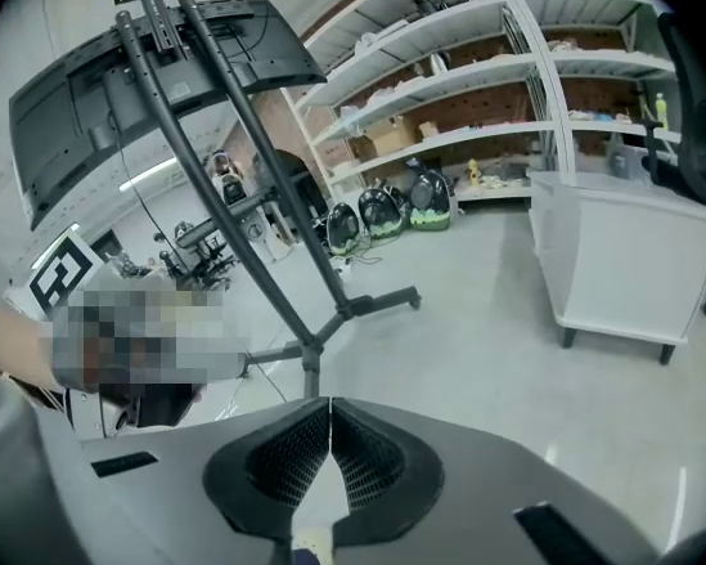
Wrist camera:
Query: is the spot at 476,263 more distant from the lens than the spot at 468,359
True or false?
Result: true
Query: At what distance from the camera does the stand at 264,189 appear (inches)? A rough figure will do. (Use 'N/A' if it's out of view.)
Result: 22in
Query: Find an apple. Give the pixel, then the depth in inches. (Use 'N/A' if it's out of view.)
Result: N/A
